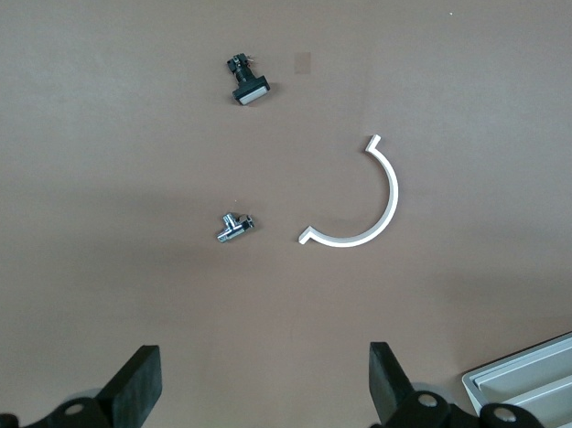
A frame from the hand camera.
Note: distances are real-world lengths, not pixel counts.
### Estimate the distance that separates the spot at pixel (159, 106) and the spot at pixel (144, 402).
47.6 cm

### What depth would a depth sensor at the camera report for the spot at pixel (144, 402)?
13.4 cm

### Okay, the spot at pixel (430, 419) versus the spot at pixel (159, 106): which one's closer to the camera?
The spot at pixel (430, 419)

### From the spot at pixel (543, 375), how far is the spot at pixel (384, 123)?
46.9 cm

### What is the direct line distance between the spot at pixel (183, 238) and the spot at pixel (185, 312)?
12.8 cm

